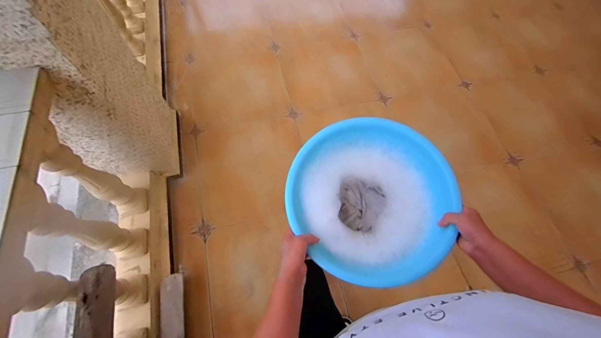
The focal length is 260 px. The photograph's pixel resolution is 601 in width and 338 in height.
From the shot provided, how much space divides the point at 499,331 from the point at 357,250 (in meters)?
0.34

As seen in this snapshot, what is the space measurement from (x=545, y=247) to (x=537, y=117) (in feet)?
2.61

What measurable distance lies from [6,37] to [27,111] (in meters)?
0.16

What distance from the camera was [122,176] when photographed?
124.4cm

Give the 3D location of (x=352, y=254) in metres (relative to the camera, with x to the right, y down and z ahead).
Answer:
(0.111, 0.181, 0.557)

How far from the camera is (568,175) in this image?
143.2 cm

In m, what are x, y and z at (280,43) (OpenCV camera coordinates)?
(-0.134, -0.854, 1.790)

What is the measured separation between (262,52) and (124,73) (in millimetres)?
940

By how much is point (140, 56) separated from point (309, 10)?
1.15m

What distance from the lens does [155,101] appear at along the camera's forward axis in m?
1.28

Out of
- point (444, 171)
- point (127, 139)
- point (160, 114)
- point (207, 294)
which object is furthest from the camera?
point (160, 114)

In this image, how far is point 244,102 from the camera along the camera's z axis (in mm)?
1589

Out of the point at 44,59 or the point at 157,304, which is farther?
the point at 157,304

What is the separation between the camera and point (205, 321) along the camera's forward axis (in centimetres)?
112.7

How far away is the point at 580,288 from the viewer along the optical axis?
4.071 ft

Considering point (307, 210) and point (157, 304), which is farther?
point (157, 304)

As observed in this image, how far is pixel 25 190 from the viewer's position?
0.60 meters

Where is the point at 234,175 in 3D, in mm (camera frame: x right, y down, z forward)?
(-341, 32, 1371)

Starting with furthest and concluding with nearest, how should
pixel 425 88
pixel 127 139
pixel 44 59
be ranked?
pixel 425 88 → pixel 127 139 → pixel 44 59

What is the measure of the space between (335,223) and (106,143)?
3.237ft

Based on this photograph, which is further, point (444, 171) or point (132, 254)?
point (132, 254)

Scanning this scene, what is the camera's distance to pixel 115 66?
37.80 inches

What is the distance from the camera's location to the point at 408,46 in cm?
174.0
